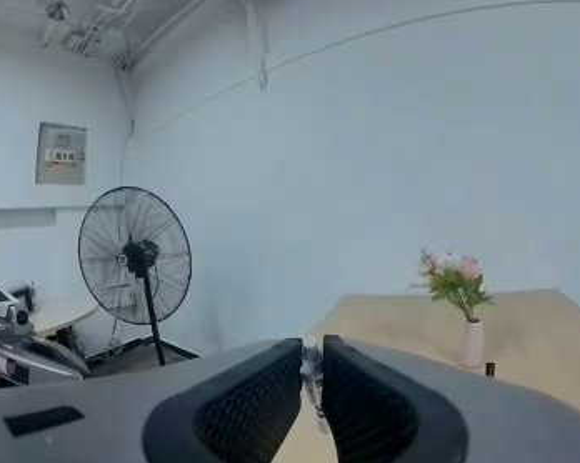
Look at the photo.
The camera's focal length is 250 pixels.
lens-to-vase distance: 49.3cm.
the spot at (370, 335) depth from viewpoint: 79.5cm.
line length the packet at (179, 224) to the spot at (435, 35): Packet not visible.
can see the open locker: No.
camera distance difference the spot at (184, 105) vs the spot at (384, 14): 84.4cm.
